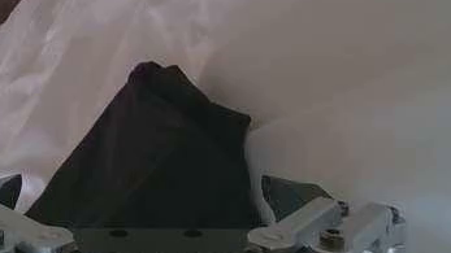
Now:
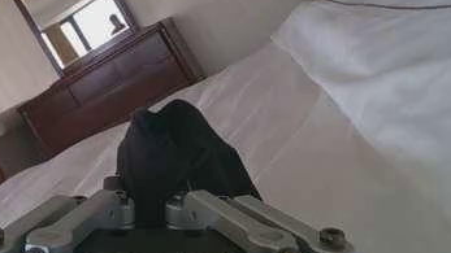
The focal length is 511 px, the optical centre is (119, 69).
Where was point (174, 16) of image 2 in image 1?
out of view
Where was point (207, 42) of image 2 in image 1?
out of view
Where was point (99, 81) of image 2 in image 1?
out of view
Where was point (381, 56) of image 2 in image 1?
out of view
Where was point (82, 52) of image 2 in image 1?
out of view
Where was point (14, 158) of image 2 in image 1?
out of view
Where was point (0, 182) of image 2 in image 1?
out of view
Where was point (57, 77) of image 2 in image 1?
out of view
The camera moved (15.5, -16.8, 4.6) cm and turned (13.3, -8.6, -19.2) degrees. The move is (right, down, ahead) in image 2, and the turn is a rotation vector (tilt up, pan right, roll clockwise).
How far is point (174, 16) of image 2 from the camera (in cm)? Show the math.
Same point in image 1: out of view, so can't triangulate
Depth by eye ≈ 355.5 cm
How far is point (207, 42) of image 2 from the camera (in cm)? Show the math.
Same point in image 1: out of view, so can't triangulate
Depth by eye ≈ 353.4 cm
